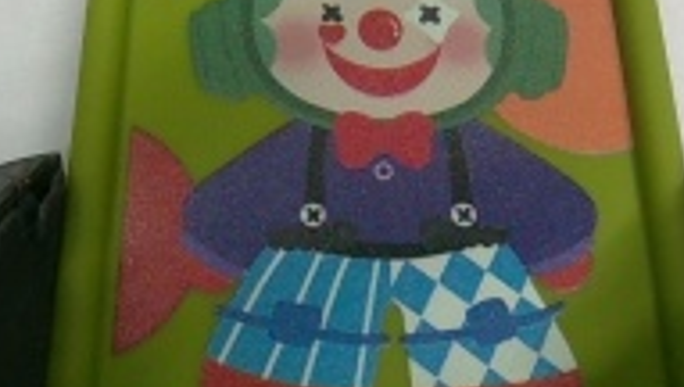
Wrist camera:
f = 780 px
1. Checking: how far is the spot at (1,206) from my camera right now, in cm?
7.4
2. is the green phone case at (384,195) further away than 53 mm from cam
yes
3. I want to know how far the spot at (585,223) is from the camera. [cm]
8.8
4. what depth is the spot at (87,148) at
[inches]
3.4
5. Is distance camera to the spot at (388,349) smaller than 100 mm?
yes
